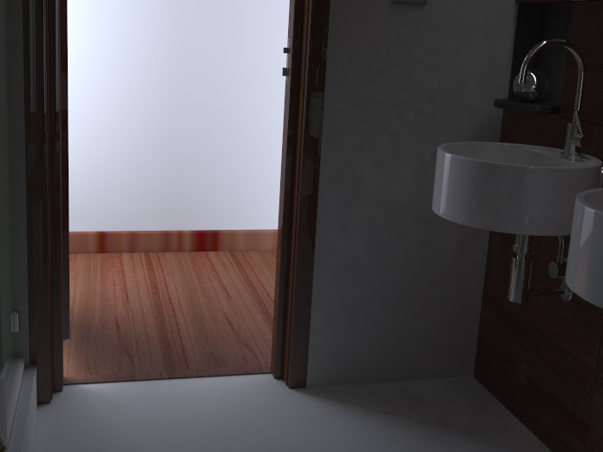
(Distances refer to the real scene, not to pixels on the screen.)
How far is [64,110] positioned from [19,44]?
0.28 meters

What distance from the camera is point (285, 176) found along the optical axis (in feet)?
8.01

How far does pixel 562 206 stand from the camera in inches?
72.9

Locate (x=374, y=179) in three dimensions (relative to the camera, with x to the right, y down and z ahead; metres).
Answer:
(0.23, -0.15, 2.44)

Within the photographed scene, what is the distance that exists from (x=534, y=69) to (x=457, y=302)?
818 millimetres

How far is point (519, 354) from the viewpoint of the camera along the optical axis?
242 cm

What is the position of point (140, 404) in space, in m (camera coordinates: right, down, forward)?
(-0.50, 0.55, 2.39)

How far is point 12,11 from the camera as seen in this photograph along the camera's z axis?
2.05 metres

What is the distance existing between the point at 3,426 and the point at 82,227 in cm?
242

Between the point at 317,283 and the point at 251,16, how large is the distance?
1795 millimetres

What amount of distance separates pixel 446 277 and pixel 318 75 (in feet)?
2.66

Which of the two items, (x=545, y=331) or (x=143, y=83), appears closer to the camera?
(x=545, y=331)

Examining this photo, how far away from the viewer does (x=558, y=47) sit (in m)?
2.39

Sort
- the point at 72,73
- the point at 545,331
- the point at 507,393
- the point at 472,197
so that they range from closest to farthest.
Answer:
the point at 472,197
the point at 545,331
the point at 507,393
the point at 72,73

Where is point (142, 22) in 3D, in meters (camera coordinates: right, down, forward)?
(-0.76, -0.97, 3.64)

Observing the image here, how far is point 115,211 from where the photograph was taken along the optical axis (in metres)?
3.85

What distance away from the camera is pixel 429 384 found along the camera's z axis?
2.64 metres

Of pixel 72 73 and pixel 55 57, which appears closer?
pixel 55 57

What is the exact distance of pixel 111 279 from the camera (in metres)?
3.48

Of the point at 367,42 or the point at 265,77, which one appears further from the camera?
the point at 265,77

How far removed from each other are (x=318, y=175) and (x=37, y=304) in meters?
0.93

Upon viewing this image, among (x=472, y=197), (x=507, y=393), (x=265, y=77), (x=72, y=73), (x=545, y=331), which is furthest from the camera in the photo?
(x=265, y=77)

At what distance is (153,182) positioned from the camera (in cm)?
385
